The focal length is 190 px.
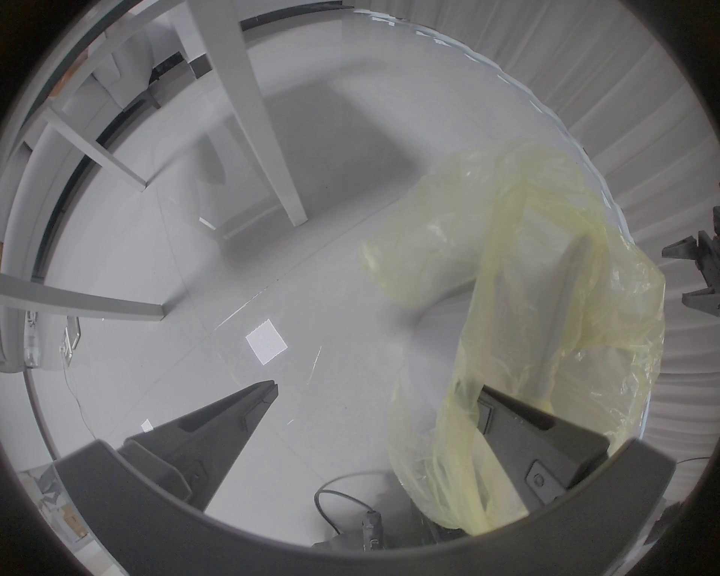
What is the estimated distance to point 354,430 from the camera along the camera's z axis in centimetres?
27.1

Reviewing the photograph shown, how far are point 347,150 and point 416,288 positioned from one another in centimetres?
30.3

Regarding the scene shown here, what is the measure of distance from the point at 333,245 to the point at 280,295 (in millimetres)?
117

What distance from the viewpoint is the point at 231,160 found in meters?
0.32

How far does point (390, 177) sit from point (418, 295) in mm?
228

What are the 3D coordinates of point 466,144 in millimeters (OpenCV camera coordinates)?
(261, -355, 367)

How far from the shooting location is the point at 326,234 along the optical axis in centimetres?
31.2

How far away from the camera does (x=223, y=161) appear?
0.32 metres

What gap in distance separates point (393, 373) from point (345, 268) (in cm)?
18.2

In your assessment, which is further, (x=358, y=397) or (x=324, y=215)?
(x=324, y=215)

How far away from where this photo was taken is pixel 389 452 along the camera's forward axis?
0.879ft

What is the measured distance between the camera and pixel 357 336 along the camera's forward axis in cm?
29.3

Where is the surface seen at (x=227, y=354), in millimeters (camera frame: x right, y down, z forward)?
(-217, 107, 274)

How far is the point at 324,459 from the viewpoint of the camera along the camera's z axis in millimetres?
260

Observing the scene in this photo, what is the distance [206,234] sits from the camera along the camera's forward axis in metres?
0.30

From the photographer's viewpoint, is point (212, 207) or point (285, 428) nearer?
point (285, 428)

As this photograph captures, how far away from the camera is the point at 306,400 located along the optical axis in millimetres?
274

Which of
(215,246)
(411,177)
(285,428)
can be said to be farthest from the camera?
(411,177)

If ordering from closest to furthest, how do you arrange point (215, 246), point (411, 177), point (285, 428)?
point (285, 428) → point (215, 246) → point (411, 177)

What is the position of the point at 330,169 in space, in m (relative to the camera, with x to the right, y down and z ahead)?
(-0.055, -0.227, 0.330)

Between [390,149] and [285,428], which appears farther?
[390,149]

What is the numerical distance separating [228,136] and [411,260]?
1.673 feet

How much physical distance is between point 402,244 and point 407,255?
2.1 cm
